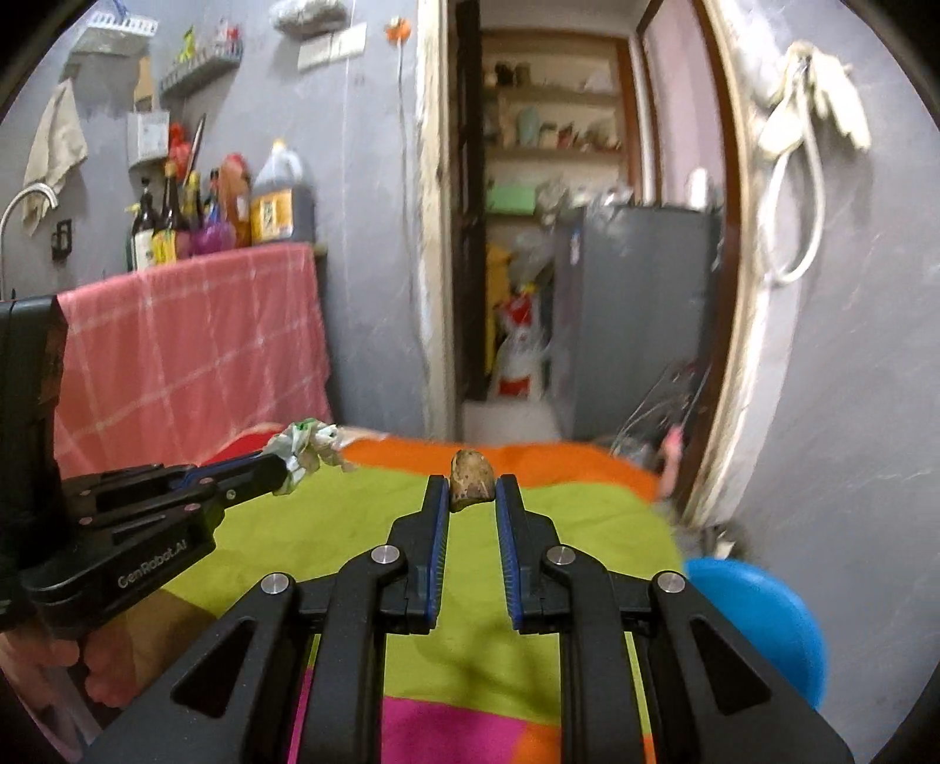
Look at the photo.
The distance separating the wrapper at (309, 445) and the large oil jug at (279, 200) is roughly 0.644 m.
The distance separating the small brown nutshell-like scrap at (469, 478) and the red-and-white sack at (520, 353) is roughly 1.535 m.
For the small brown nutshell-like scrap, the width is 0.016 m.
